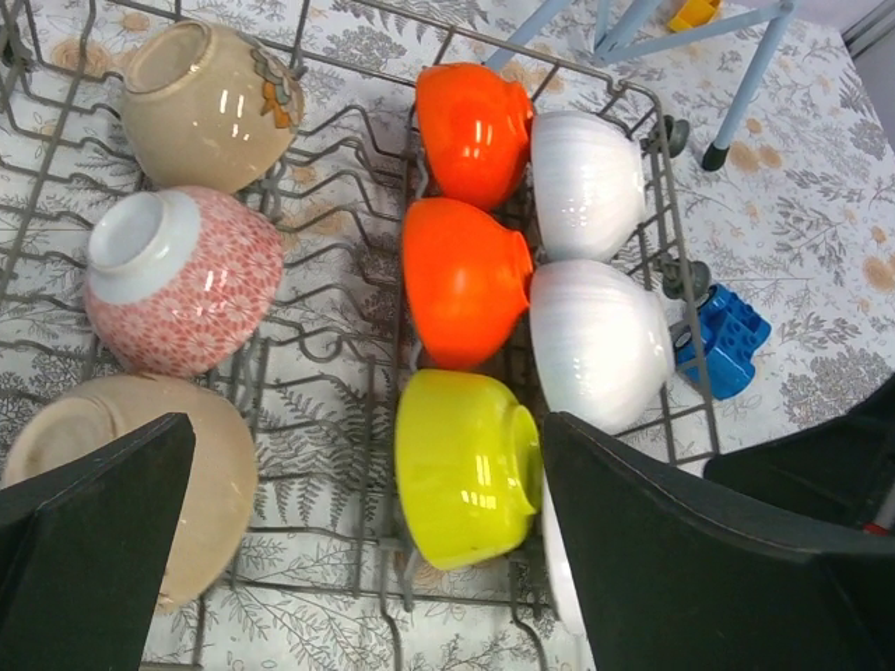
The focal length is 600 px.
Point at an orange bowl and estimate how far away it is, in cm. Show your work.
Position in the image: (473, 105)
Edges: (422, 130), (527, 141)
Size in pixels = √((527 − 422)² + (141 − 130)²) = 106 px
Real size ≈ 7.1 cm
Distance from the camera = focal length × real size / size in pixels = 600 × 7.1 / 106 = 40.2 cm
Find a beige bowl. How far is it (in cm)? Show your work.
Position in the image: (213, 91)
Edges: (123, 98), (301, 113)
Size in pixels = √((301 − 123)² + (113 − 98)²) = 179 px
Real size ≈ 9.6 cm
Distance from the camera = focal length × real size / size in pixels = 600 × 9.6 / 179 = 32.2 cm
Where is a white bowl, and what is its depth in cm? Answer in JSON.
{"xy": [596, 318], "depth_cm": 33.9}
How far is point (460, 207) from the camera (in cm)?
36.5
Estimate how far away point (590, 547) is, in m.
0.117
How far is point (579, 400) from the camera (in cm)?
33.9
